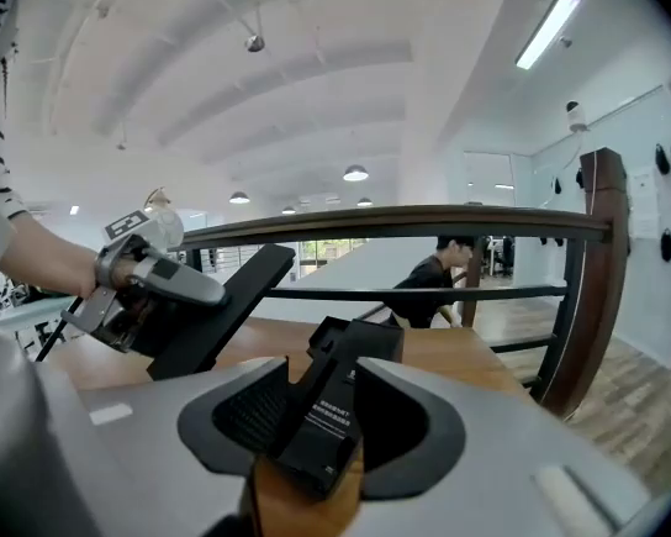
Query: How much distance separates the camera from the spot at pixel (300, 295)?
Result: 58.9 centimeters
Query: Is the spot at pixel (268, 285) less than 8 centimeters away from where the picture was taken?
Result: no
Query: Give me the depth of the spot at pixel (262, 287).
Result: 16.9 centimeters
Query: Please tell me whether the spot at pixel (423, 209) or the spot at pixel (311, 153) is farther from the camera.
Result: the spot at pixel (311, 153)
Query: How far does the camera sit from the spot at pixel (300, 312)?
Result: 203.2 centimeters
